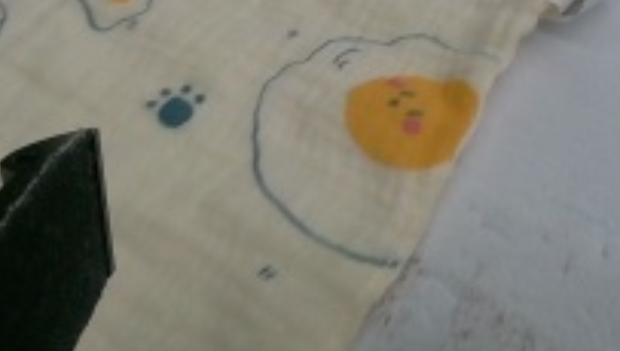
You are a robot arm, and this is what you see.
> Camera-wise, the spot at (548,325) or the cloth at (117,77), which is closer?
(a) the spot at (548,325)
(b) the cloth at (117,77)
a
> From the spot at (548,325), how far is the spot at (203,7)?
(a) 13.9 centimeters
(b) 25.2 centimeters
a
> the camera and the spot at (597,65) more than 11 centimeters apart?
(a) No
(b) Yes
b
> Let me know the depth of the spot at (481,254).
(a) 15.5 centimeters
(b) 31.6 centimeters
(c) 10.9 centimeters
(d) 22.1 centimeters
a
